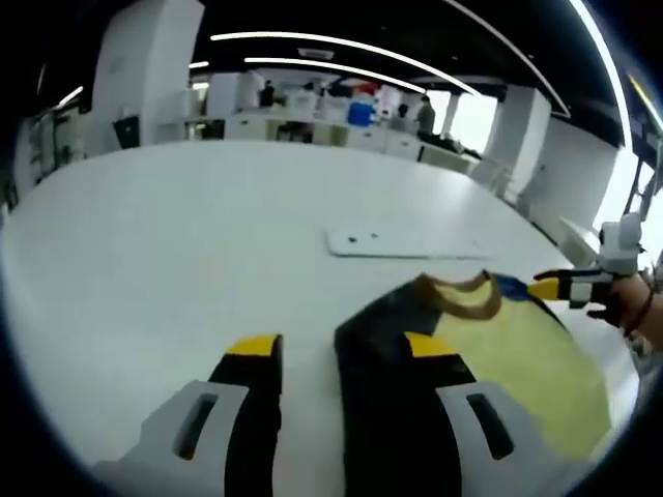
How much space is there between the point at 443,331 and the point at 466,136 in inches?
219.54

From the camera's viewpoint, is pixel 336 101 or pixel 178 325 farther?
pixel 336 101

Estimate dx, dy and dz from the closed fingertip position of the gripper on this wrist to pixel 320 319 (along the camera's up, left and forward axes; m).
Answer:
(-0.012, 0.013, 0.047)

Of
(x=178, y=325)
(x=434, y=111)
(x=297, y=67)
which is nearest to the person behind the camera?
(x=178, y=325)

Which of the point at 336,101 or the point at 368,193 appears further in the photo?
the point at 336,101

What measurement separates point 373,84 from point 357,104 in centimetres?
416.2

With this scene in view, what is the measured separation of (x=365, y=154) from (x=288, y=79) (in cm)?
590.1

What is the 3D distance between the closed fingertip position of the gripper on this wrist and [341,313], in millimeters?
56

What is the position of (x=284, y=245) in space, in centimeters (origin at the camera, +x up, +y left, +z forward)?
(-0.4, 6.1, 24.0)

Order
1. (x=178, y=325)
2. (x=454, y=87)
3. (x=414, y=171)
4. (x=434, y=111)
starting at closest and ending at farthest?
1. (x=178, y=325)
2. (x=414, y=171)
3. (x=434, y=111)
4. (x=454, y=87)

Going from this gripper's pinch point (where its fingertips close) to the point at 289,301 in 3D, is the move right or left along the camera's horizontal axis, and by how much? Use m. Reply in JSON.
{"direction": "left", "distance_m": 0.040}

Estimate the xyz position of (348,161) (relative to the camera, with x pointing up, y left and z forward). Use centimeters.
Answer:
(23.6, -2.6, 60.8)

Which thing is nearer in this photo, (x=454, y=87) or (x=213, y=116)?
(x=213, y=116)

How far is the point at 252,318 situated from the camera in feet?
0.516

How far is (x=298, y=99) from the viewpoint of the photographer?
164.9 centimetres

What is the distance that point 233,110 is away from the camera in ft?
5.237

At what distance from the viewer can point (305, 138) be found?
397.3 cm

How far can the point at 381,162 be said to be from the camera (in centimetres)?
68.3

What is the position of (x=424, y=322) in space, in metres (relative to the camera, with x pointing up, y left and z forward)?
(-0.070, -0.074, 0.174)

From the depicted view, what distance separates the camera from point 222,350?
12.8 cm

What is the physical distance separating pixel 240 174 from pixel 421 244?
14.13 inches

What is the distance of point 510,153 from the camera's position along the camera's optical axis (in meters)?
2.668

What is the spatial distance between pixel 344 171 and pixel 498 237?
15.34 inches

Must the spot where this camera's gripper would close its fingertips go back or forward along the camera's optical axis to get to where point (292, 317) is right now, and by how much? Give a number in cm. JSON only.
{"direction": "forward", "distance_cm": 4.3}

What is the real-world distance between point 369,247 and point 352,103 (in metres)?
2.088

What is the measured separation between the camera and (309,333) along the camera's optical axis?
0.157 m

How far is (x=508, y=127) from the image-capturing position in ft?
8.553
